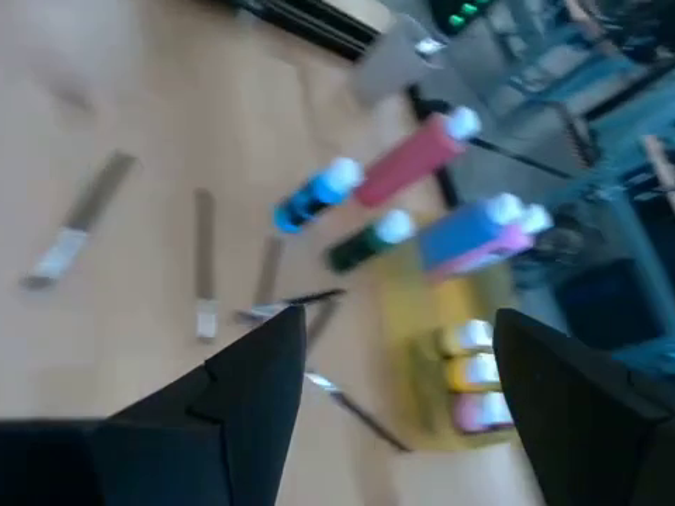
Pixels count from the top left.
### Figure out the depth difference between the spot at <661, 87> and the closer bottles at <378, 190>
369.1 centimetres

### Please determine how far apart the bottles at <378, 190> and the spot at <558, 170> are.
380.6 centimetres

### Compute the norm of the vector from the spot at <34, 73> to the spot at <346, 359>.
35.4 centimetres

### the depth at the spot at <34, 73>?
36.2 centimetres

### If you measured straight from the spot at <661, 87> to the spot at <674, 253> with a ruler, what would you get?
263.0 centimetres

